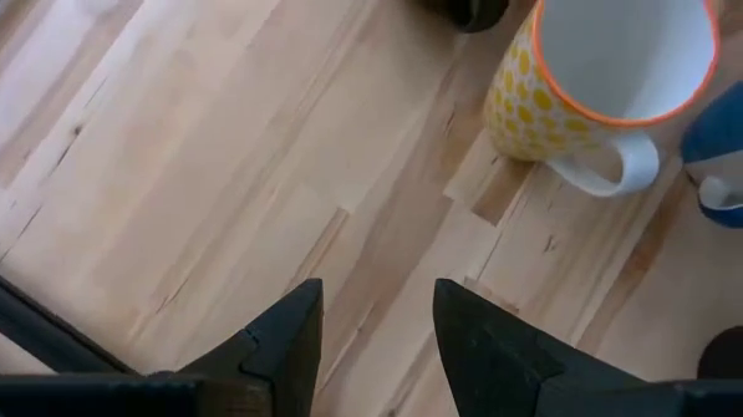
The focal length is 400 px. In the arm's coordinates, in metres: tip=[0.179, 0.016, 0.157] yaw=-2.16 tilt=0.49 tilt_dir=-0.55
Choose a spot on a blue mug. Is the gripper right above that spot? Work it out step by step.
Blue mug: at (713, 135)
Spot straight below the gripper: (368, 289)
Gap right in the image ~ 0.213 m
Gap up in the image ~ 0.095 m
Image right, in the arm's axes = (cos(yaw), sin(yaw)) = (cos(-2.16), sin(-2.16)) = (-0.556, -0.831)
Image up, in the arm's axes = (-sin(yaw), cos(yaw)) = (0.831, -0.556)
Move = gap right * image right + gap up * image up = 0.213 * (-0.556, -0.831) + 0.095 * (0.831, -0.556) = (-0.039, -0.230) m
New position = tip + move = (0.179, 0.016) + (-0.039, -0.230) = (0.140, -0.214) m
Length of the move = sqrt((-0.039)**2 + (-0.230)**2) = 0.233 m
Lined up (within 0.02 m)? 0.233 >= 0.02, so no
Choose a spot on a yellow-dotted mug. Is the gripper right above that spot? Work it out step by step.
Yellow-dotted mug: at (609, 64)
Spot straight below the gripper: (368, 289)
Gap right in the image ~ 0.143 m
Gap up in the image ~ 0.134 m
Image right, in the arm's axes = (cos(yaw), sin(yaw)) = (cos(-2.16), sin(-2.16)) = (-0.556, -0.831)
Image up, in the arm's axes = (-sin(yaw), cos(yaw)) = (0.831, -0.556)
Move = gap right * image right + gap up * image up = 0.143 * (-0.556, -0.831) + 0.134 * (0.831, -0.556) = (0.032, -0.193) m
New position = tip + move = (0.179, 0.016) + (0.032, -0.193) = (0.211, -0.177) m
Length of the move = sqrt(0.032**2 + (-0.193)**2) = 0.196 m
Lined up (within 0.02 m)? 0.196 >= 0.02, so no
